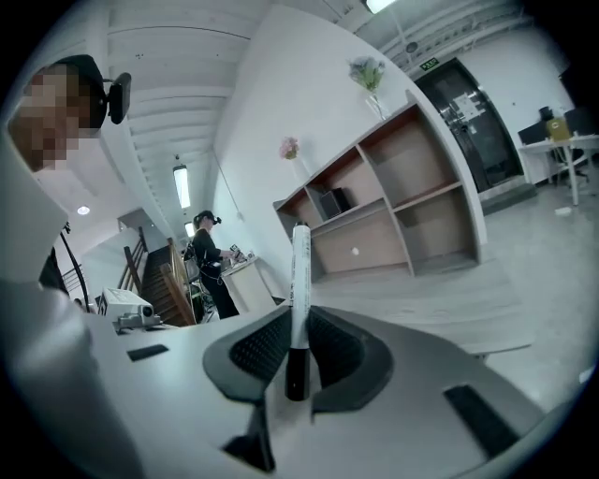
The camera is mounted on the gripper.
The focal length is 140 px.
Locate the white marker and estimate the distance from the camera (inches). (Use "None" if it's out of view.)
299,282, 4.4 inches

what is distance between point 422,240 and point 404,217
Approximately 4.7 inches

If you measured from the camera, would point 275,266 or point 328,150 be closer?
Point 328,150

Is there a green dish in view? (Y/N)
N

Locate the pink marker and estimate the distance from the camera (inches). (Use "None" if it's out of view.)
None

